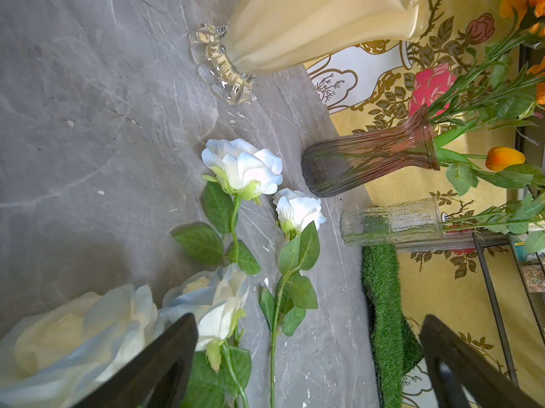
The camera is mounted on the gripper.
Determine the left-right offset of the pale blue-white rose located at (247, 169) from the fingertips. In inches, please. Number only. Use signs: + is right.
-2.3
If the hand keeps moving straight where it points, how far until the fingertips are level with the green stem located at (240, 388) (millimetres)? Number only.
50
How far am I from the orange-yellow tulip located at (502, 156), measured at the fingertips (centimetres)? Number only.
38.4
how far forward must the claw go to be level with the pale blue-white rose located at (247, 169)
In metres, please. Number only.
0.158
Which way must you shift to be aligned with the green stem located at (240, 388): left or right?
left
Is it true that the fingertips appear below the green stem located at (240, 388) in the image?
no
